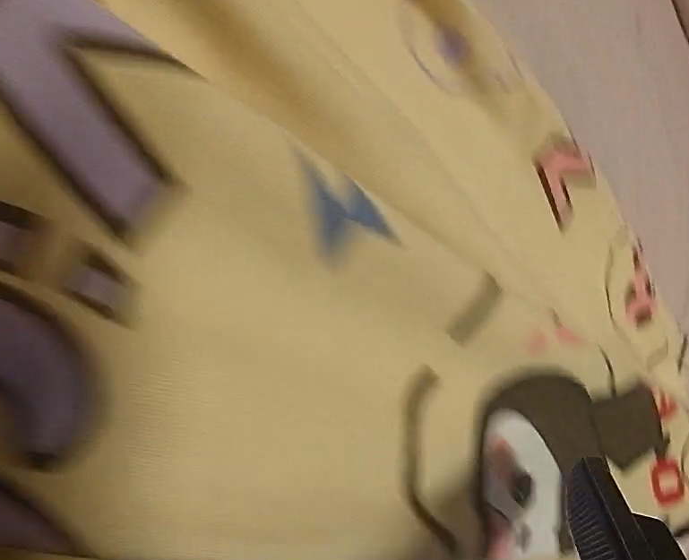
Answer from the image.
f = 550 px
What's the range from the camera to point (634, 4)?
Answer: Around 0.436 m
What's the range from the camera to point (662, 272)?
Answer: Around 0.406 m
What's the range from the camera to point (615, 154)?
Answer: Around 0.349 m
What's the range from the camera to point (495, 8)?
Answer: Around 0.245 m
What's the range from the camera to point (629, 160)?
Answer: Around 0.368 m
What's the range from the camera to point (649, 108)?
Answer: Around 0.421 m
